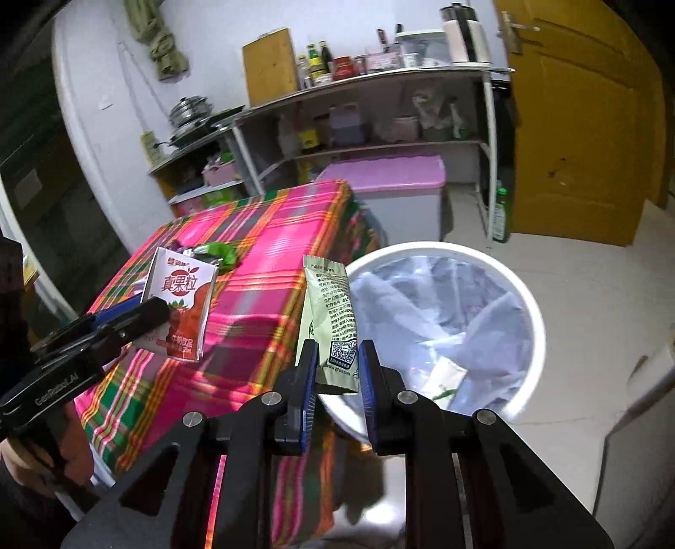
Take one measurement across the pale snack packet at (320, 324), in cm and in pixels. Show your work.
Physical span ≈ 2.9 cm
Opposite edges: (300, 325), (355, 323)
Apparent span = sqrt((355 - 300)^2 + (325 - 323)^2) = 55 px
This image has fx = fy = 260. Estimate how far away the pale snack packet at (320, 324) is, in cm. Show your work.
Distance = focal length * physical span / apparent span = 260 * 2.9 / 55 = 13.7 cm
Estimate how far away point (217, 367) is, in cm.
22.2
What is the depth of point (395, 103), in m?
1.004
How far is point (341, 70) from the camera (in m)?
0.909
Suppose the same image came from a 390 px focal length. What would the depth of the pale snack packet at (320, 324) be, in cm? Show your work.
Distance = focal length * physical span / apparent span = 390 * 2.9 / 55 = 20.6 cm
